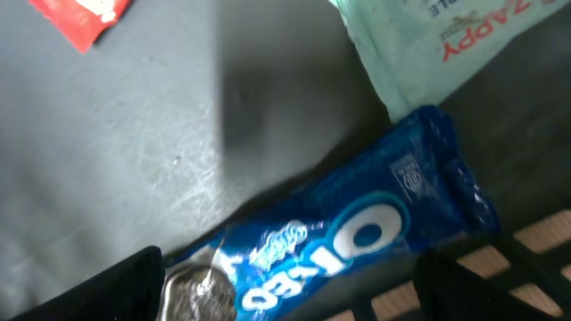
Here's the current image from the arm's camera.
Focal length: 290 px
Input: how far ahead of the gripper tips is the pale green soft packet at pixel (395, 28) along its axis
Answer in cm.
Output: 4.8
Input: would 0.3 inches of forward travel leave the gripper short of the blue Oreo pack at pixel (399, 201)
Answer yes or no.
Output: yes
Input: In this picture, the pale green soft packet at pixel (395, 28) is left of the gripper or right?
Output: right
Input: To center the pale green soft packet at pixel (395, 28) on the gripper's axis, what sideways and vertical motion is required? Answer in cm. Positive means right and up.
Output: [+4.1, +6.9]
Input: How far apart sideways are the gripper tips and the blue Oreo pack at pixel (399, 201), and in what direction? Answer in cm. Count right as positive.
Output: +4.3
